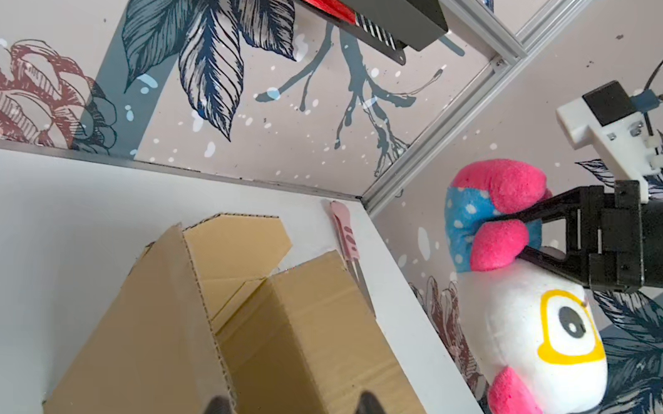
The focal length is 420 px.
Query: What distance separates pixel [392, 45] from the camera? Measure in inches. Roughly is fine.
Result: 19
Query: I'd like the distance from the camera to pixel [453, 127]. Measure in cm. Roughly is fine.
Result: 90
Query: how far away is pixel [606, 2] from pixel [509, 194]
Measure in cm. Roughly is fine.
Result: 61
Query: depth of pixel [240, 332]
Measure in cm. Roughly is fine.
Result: 38
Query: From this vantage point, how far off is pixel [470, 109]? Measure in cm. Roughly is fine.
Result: 87
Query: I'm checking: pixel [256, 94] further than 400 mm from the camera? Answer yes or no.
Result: Yes.
